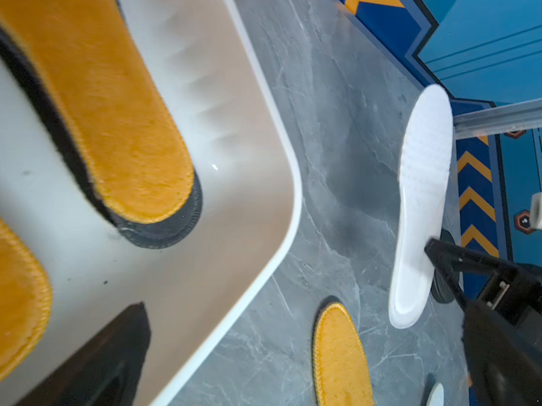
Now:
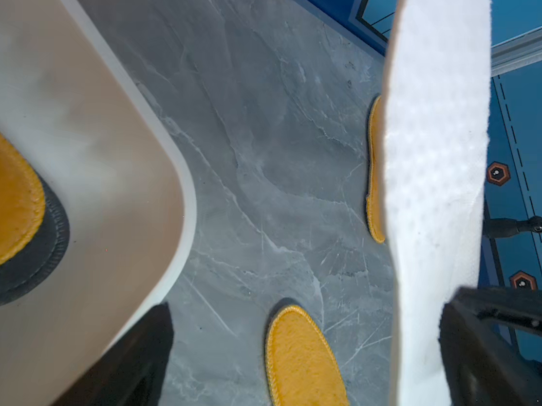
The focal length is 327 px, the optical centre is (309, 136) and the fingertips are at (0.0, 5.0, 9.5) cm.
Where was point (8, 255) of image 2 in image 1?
[171, 212]
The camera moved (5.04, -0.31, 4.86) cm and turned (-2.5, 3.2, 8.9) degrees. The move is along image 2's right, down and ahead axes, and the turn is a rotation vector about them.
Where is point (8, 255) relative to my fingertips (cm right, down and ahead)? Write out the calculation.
Match in image 1: (171, 212)
Lens distortion: small
Corrected for the turn = (171, 212) rotated by (2.5, -3.2, -8.9) degrees = (163, 221)
Disparity in x = 163 - 8 = 155 px
Pixels from centre = 163 - 309 = -146 px
Depth = (focal length · move right - pixels from centre · move ahead) / disparity = (327 · 5.04 - (-146) · 4.86) / 155 = (1648.08 - (-709.56)) / 155 = 2357.64 / 155 = 15.2 cm
Right of the camera ≈ -14.0 cm
Down from the camera ≈ 5.2 cm
Offset = (right, down, depth) - fingertips = (-14.0, 5.2, 15.2) - (0.0, 5.0, 9.5) = (-14.0, 0.2, 5.7) cm
Is that point where the fingertips would close? no
